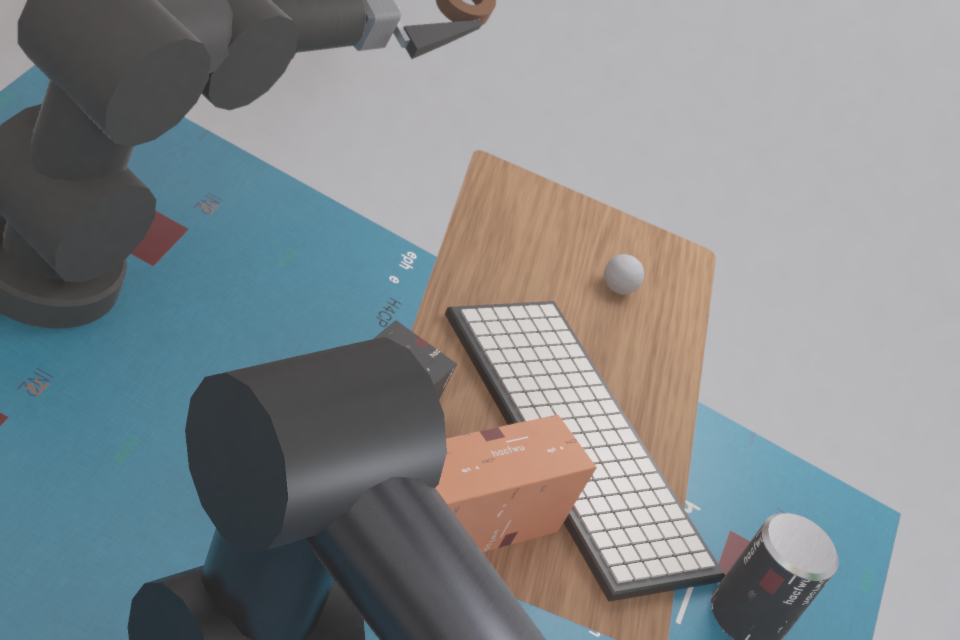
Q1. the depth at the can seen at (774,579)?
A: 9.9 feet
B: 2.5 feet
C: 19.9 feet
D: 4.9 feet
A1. D

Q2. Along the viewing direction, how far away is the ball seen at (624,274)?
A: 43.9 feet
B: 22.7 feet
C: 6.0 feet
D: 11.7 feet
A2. C

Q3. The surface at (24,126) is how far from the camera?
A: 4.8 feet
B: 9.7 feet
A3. A

